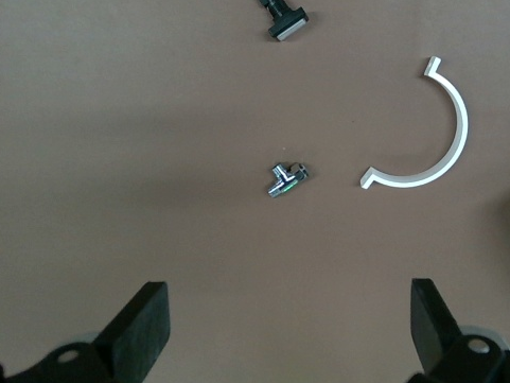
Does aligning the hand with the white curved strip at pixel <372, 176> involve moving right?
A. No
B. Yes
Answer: B.
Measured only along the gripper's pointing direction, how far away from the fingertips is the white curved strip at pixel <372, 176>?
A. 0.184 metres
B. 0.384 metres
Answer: B.
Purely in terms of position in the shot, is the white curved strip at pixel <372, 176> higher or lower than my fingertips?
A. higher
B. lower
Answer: A.
